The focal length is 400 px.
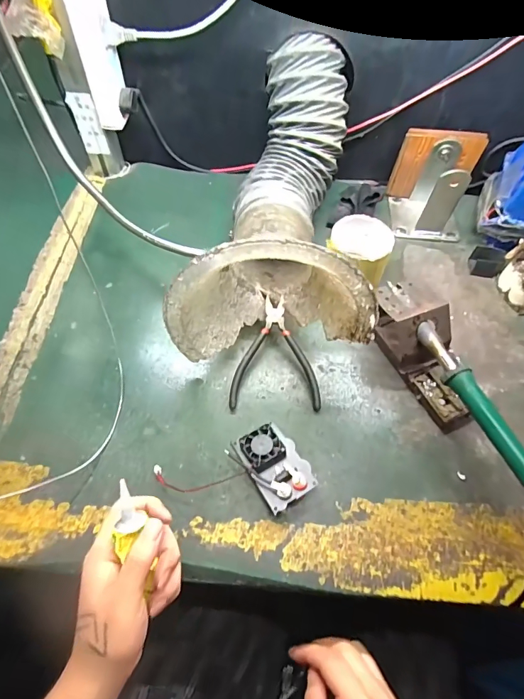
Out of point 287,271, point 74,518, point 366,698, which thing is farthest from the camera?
point 287,271

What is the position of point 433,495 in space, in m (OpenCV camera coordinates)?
(0.187, 0.159, 0.431)

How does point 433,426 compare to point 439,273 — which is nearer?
point 433,426

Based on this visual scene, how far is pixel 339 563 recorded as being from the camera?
15.40 inches

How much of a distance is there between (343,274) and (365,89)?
0.37 m

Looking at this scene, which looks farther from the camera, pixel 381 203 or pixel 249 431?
pixel 381 203

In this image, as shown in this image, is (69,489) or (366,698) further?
(69,489)

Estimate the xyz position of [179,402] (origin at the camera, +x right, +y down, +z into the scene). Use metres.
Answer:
(-0.098, 0.063, 0.469)

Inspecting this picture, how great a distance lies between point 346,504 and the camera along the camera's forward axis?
16.57 inches

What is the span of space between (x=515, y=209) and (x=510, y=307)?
0.442 ft

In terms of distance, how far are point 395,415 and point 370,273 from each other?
0.617 ft

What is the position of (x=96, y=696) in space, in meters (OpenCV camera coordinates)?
(-0.118, 0.246, 0.281)

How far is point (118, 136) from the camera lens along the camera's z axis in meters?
0.63

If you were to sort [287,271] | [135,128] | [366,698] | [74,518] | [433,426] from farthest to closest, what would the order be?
[135,128], [287,271], [433,426], [74,518], [366,698]

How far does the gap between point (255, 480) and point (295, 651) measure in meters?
0.17

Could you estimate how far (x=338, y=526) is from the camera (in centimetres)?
40.9

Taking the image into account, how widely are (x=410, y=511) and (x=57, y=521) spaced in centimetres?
36.3

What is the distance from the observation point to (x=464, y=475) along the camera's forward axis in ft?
1.44

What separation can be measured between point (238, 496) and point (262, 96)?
0.55 meters

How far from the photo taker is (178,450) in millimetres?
443

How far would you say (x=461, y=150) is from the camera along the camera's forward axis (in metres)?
0.57

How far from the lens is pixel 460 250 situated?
23.98 inches

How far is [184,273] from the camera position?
366 mm
